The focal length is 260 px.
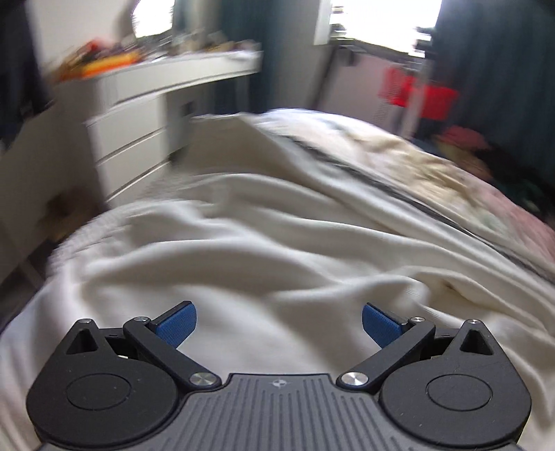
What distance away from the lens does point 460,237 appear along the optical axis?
327 millimetres

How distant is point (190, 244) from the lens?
206 mm

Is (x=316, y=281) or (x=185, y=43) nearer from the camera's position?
(x=316, y=281)

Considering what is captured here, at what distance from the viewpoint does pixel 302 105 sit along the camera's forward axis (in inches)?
63.07

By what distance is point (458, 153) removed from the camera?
3.395 feet

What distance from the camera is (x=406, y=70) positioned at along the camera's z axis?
0.85 metres

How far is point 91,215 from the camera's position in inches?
36.59

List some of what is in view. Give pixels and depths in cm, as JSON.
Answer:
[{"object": "white dresser", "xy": [138, 115], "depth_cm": 84.1}]

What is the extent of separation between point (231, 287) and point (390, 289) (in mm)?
139

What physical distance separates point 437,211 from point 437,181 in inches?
7.27

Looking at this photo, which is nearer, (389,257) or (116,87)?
(389,257)

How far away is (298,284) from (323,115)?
52.6 centimetres

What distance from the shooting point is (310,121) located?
1.765 feet

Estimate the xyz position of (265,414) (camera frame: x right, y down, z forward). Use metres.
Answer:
(-0.003, 0.038, 0.049)

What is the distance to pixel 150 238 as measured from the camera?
8.82 inches

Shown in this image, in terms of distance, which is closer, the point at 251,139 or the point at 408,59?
the point at 251,139

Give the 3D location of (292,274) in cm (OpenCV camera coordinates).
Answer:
(1.1, 2.7, 21.3)

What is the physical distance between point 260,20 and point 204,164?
5.336 ft
